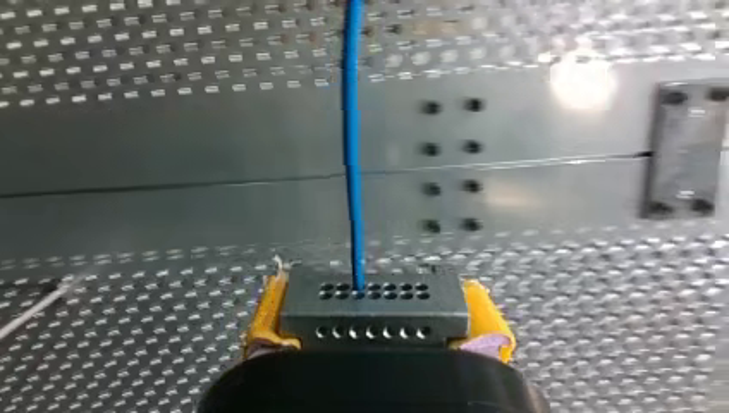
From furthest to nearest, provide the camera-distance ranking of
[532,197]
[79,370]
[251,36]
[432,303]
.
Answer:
[79,370] → [532,197] → [251,36] → [432,303]

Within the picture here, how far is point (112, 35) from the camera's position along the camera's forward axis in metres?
0.368

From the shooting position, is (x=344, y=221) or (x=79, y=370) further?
(x=79, y=370)

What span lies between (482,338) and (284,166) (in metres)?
0.302

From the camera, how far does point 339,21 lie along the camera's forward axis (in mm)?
360

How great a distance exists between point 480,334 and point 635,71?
0.328 m

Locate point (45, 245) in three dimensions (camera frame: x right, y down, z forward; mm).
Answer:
(-258, 19, 418)

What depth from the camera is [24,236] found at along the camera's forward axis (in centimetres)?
41.6

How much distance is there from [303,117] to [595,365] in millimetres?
314

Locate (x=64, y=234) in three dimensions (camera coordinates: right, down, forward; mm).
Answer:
(-241, 11, 414)

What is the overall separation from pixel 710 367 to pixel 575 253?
0.159 meters

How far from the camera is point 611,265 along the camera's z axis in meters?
0.409

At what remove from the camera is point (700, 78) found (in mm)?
364

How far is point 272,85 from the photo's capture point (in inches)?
14.82

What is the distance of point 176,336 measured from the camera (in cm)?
44.0

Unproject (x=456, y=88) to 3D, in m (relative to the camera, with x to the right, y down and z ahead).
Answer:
(0.064, -0.095, 0.371)

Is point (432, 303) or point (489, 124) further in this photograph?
point (489, 124)

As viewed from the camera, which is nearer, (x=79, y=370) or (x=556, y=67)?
(x=556, y=67)

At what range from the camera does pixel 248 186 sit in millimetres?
398

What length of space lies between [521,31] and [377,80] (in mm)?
104

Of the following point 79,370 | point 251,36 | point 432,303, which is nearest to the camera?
point 432,303

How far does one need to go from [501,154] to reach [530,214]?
53 millimetres

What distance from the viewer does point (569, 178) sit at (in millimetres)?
388
